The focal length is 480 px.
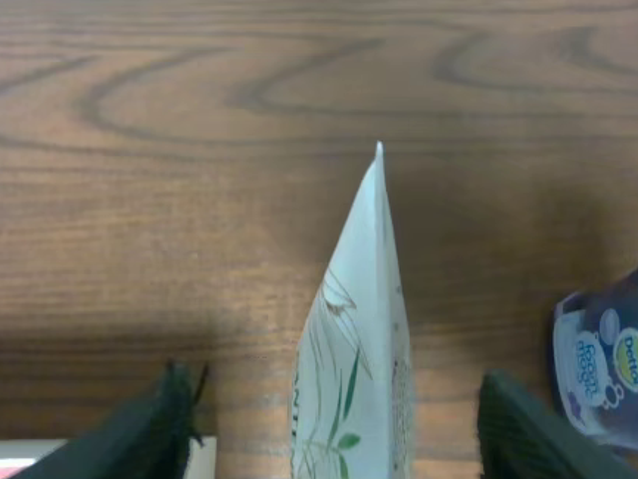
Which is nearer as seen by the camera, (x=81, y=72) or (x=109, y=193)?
(x=109, y=193)

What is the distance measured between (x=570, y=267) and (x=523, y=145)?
0.082m

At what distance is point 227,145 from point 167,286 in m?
0.096

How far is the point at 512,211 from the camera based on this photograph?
0.285 metres

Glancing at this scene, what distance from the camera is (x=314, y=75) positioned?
1.050 ft

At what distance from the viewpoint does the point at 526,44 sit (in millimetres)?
322

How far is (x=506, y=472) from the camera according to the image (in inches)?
3.10

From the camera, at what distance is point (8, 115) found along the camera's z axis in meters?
0.318

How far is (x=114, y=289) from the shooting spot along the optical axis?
0.279 metres

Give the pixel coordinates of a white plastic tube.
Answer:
(361, 292)

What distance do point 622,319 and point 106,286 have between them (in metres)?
0.261

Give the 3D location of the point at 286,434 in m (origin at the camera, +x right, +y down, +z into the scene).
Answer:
(-0.017, 0.101, 0.251)

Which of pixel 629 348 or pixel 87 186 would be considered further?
pixel 87 186

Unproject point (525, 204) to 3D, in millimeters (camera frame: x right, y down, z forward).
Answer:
(126, -22, 286)

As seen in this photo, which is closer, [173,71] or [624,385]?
[624,385]

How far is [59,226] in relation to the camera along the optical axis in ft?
0.959

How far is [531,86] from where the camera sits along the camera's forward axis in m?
0.312

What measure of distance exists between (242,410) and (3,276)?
0.162 metres
